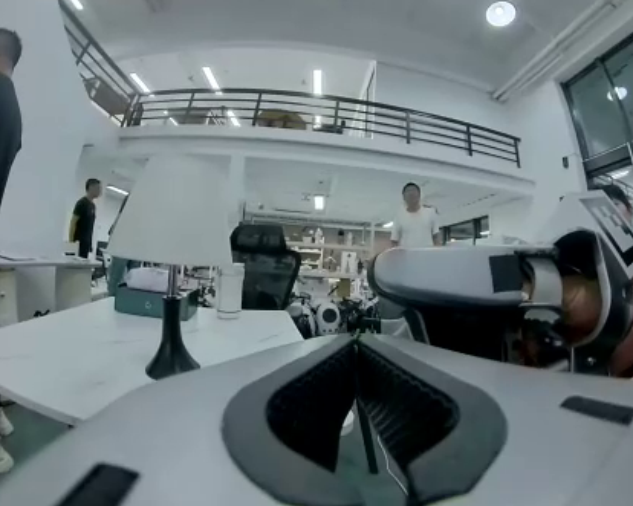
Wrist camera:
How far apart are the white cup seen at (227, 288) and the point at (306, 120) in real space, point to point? ~3.54 metres
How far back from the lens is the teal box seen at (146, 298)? ~0.62 metres
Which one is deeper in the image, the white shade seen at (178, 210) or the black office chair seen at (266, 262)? the black office chair
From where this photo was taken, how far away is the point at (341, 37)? ~3.12 metres
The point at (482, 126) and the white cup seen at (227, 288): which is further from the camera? the point at (482, 126)
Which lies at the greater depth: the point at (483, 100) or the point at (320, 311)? the point at (483, 100)
